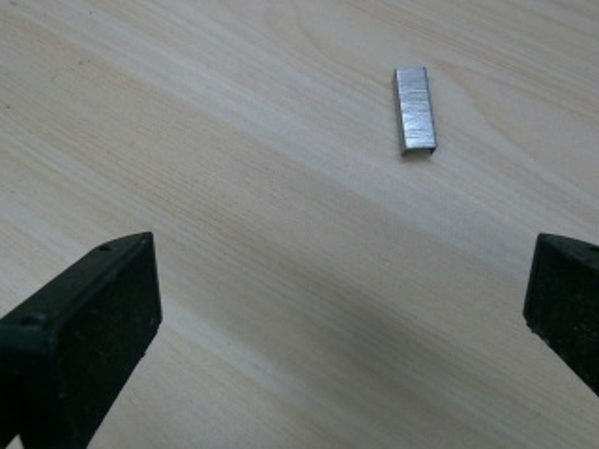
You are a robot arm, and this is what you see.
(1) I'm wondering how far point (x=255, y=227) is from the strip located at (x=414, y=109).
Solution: 0.078m
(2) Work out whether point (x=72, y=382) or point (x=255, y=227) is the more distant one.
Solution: Point (x=255, y=227)
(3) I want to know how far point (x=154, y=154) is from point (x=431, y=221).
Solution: 0.116m
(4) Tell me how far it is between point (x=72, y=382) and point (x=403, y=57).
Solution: 0.167m
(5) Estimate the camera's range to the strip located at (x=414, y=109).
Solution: 0.160m
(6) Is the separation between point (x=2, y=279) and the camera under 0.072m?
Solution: No
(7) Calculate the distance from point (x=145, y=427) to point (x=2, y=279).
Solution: 0.082m
